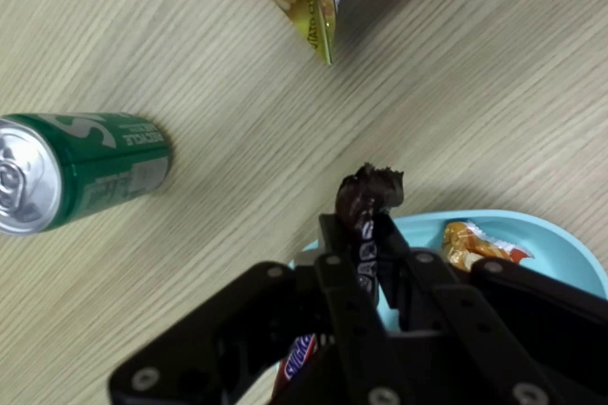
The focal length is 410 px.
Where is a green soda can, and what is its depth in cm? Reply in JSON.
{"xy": [114, 152], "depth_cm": 21.3}
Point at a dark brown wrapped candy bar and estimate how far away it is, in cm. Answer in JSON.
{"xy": [367, 193], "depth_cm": 14.9}
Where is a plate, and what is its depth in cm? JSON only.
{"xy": [553, 230], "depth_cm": 21.0}
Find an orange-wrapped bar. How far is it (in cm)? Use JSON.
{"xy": [464, 245], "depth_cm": 22.9}
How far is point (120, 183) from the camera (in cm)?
22.1
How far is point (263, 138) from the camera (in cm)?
26.3
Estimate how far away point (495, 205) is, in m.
0.24
